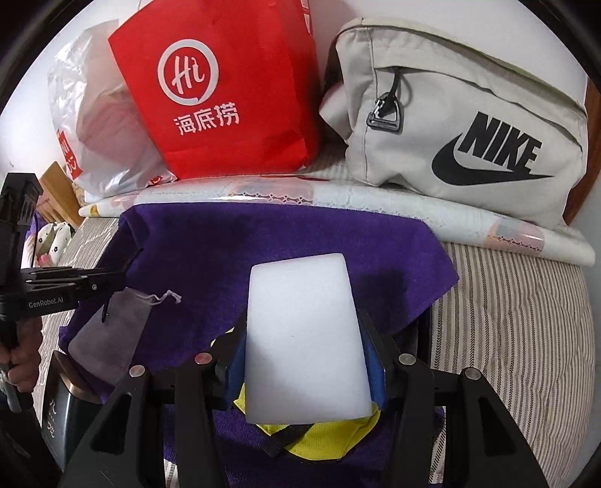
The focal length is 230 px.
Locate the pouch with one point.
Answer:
(109, 338)

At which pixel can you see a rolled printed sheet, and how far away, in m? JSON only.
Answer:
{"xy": [376, 199], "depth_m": 0.184}

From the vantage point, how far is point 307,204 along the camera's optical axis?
190 millimetres

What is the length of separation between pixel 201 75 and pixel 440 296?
0.959ft

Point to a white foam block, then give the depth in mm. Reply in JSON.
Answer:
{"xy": [301, 300], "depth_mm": 107}

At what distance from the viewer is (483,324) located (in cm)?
14.6

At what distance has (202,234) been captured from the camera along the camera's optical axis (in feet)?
0.713

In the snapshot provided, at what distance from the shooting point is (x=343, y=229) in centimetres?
17.9

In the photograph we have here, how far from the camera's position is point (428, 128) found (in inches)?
6.08

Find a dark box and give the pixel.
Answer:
(64, 409)

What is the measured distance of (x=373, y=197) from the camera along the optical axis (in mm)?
186

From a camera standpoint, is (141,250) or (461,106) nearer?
(461,106)

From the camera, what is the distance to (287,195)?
19.9 centimetres

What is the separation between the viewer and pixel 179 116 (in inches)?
8.48

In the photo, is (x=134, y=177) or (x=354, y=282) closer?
(x=354, y=282)

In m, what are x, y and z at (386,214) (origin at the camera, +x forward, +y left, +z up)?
(0.173, -0.064, 0.032)

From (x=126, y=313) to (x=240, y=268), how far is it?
13.6 centimetres

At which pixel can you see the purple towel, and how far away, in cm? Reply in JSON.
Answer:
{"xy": [263, 240], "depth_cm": 20.0}

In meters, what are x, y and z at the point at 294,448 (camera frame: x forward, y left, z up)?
(0.093, 0.006, -0.105)

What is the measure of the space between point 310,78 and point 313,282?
0.228 m

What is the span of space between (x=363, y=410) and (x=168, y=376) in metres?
0.074

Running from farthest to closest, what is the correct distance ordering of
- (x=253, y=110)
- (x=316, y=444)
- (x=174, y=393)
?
1. (x=253, y=110)
2. (x=316, y=444)
3. (x=174, y=393)

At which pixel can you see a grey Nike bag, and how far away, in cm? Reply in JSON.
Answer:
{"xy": [470, 124], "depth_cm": 13.4}
